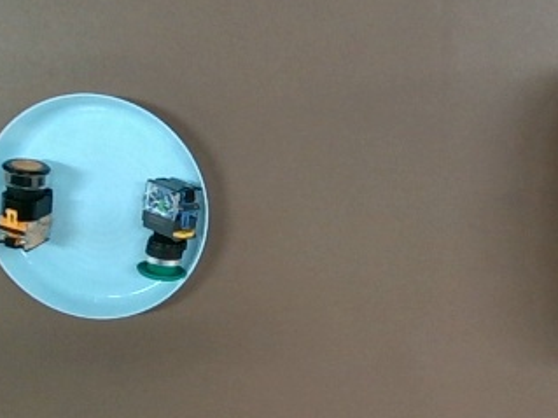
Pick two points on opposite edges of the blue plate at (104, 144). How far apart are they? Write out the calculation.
True span ~ 18.4 cm
Edge pixels: (93, 95), (93, 317)
Span in pixels = 317 - 95 = 222 px
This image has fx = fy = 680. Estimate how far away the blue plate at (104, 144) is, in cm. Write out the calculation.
Depth = focal length * true span / span in pixels = 680 * 18.4 / 222 = 56.4 cm
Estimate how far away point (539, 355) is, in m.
0.598
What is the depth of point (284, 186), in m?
0.564
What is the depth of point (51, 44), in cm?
53.8
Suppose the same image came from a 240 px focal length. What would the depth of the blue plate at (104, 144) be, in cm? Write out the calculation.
Depth = focal length * true span / span in pixels = 240 * 18.4 / 222 = 19.9 cm
